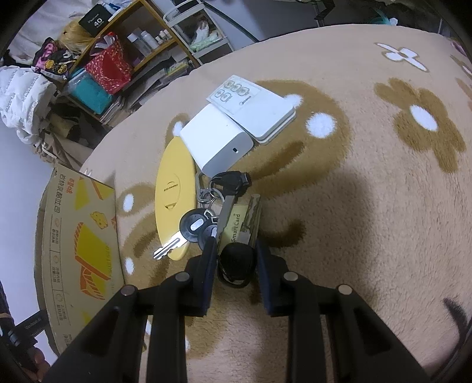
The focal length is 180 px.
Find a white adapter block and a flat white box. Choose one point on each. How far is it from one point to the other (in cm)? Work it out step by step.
White adapter block: at (218, 141), depth ≈ 15.3 cm
Flat white box: at (257, 109), depth ≈ 15.9 cm
Offset across the image ≈ 5.0 cm
Depth offset = 15.9 - 15.3 = 0.6 cm
Straight-line distance = √(offset across the image² + depth offset²) = √(5.0² + 0.6²) = 5.0 cm
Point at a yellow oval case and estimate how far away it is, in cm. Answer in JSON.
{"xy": [173, 200], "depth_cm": 17.6}
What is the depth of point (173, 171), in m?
0.192
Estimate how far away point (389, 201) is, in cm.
9.5
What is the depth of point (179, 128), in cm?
22.3
